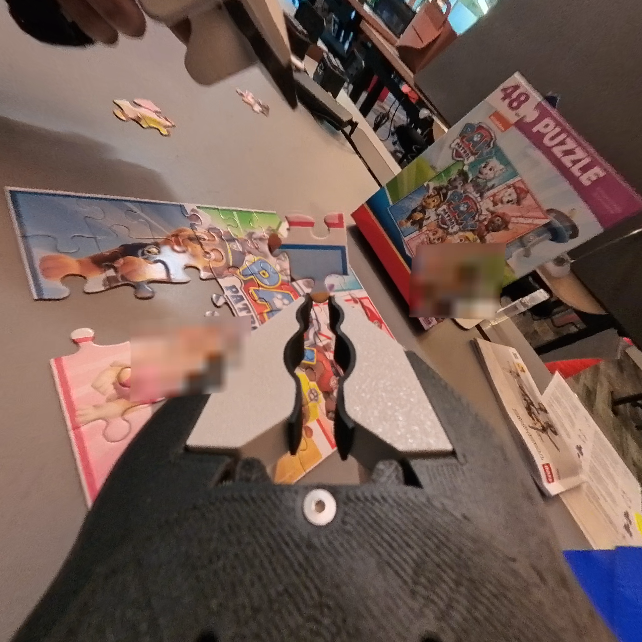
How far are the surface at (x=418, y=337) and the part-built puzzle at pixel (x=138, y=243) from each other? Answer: The distance of the surface at (x=418, y=337) from the part-built puzzle at pixel (x=138, y=243) is about 29.1 centimeters.
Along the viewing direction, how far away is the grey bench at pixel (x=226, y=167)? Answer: In this image, the depth of the grey bench at pixel (x=226, y=167) is roughly 28.7 centimeters.
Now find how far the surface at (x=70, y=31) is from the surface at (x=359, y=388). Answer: In the real scene, the surface at (x=359, y=388) and the surface at (x=70, y=31) are separated by 26.5 centimeters, point to point.
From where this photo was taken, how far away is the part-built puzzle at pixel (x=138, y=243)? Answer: From the lens, the part-built puzzle at pixel (x=138, y=243) is about 19.0 centimeters away.
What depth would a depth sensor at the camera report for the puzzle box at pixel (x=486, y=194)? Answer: Looking through the camera, the puzzle box at pixel (x=486, y=194) is about 28.5 centimeters away.
